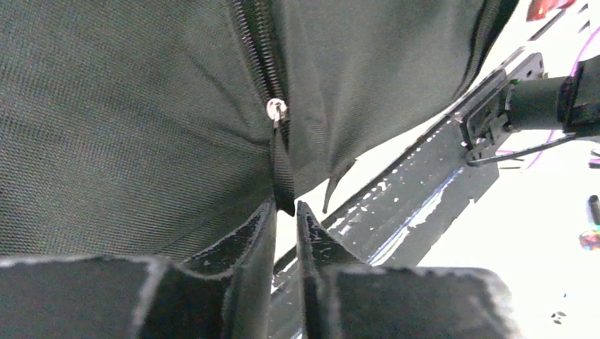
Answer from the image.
foreground pick, point (283,74) vs point (361,205): point (283,74)
foreground pick, point (495,233) vs point (200,25): point (200,25)
foreground pick, point (500,183) vs point (294,75): point (294,75)
point (172,270) range from camera: 3.8 cm
